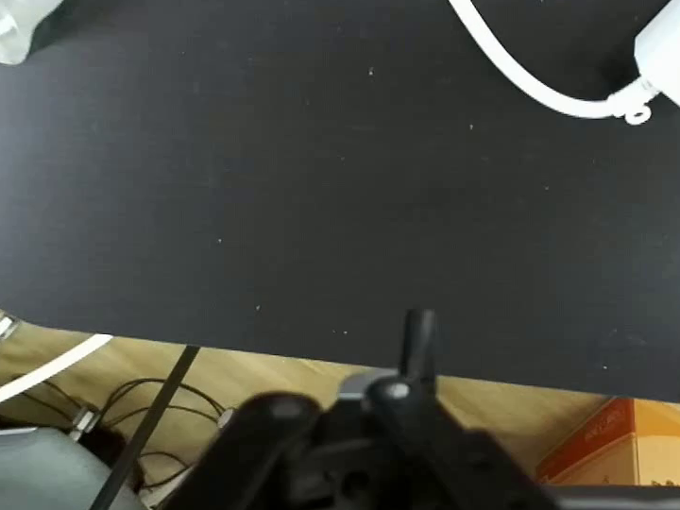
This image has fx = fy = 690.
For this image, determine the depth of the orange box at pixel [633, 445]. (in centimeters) 128
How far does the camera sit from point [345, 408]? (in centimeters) 13
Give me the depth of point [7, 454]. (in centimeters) 146
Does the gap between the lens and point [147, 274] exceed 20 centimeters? Yes
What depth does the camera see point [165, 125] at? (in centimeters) 46
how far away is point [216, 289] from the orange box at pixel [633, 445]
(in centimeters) 104
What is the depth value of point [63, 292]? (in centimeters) 60
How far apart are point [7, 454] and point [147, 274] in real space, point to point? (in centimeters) 110
